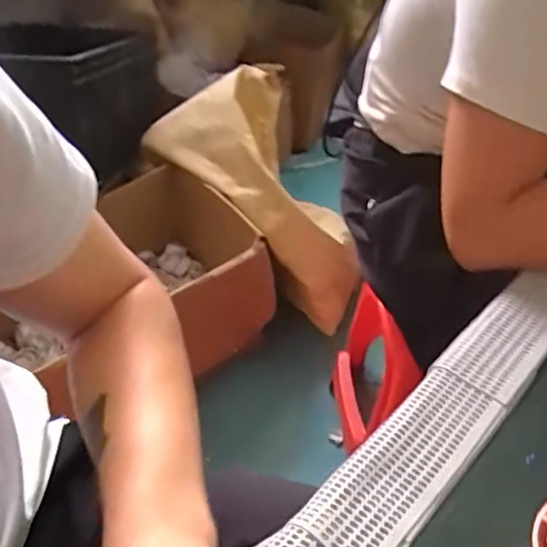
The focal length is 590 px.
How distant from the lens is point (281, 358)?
136.3 cm

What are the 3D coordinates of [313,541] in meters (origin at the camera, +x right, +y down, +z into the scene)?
(0.024, 0.163, 0.356)

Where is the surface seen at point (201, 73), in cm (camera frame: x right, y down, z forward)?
(-20.9, -57.9, 169.7)

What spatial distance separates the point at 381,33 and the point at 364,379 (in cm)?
87.4

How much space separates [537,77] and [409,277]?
11.74 inches

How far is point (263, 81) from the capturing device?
4.192ft

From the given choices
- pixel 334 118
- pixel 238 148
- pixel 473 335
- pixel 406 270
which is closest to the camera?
pixel 473 335

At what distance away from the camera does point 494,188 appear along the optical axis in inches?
19.33

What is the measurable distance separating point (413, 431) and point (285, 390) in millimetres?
942

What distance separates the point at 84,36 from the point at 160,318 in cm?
124.7

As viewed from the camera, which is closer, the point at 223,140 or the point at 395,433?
the point at 395,433

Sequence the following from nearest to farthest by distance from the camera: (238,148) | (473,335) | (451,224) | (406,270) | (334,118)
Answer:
(473,335)
(451,224)
(406,270)
(334,118)
(238,148)

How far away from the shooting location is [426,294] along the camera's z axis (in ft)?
2.285

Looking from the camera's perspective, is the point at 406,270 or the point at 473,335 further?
the point at 406,270

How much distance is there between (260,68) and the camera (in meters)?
1.262

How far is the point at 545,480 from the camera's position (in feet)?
1.249

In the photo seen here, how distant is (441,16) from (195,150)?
33.13 inches

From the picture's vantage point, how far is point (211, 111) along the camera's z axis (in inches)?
48.40

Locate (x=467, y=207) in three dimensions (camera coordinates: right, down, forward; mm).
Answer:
(167, -56, 502)

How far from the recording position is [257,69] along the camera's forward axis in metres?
1.255

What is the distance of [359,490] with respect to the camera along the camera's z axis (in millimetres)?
378

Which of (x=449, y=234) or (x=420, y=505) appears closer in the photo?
(x=420, y=505)

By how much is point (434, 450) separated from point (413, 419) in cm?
2.5
